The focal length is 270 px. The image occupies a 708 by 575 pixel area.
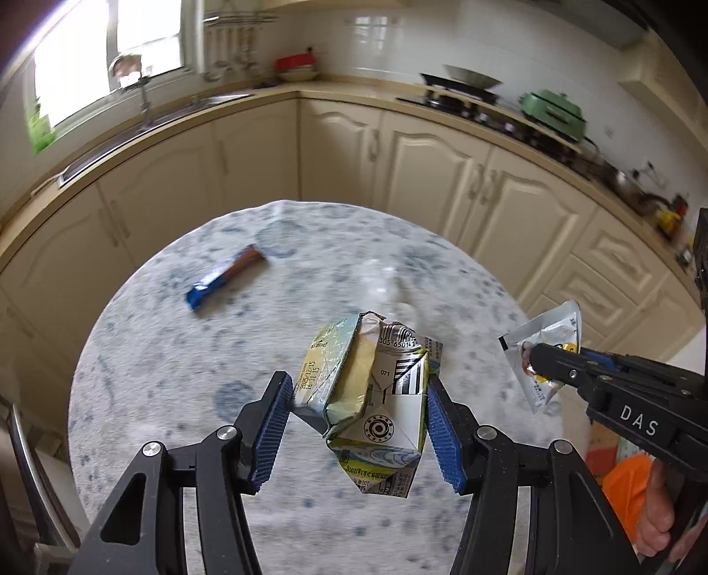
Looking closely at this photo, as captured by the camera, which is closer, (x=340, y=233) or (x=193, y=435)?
(x=193, y=435)

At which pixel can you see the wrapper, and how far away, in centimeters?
(546,329), 14.9 centimeters

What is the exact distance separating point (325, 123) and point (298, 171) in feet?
1.003

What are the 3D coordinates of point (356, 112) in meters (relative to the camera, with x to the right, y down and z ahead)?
(0.007, -0.748, 0.847)

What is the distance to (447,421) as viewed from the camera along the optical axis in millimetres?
79

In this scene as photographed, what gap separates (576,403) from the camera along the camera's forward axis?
94.7 cm

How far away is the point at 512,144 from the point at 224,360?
929 mm

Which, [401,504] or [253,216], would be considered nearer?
[401,504]

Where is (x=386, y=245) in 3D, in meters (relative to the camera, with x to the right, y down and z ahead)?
(0.043, -0.085, 0.358)

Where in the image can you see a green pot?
(553, 111)

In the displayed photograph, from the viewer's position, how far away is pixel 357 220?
1.273 feet

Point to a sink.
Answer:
(137, 131)

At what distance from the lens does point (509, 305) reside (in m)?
0.313

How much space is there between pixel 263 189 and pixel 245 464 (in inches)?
47.33

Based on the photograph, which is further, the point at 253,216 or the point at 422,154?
the point at 422,154

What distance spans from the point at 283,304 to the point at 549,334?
24.9 cm

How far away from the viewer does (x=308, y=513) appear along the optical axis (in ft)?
0.547

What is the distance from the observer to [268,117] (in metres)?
0.845

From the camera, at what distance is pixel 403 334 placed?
0.118 m

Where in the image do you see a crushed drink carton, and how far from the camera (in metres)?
(376, 398), 0.101 metres

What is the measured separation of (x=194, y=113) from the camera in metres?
0.622

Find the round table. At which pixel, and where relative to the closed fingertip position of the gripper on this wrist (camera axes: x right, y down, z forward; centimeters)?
(155, 389), offset (-19.8, 4.6, 8.0)
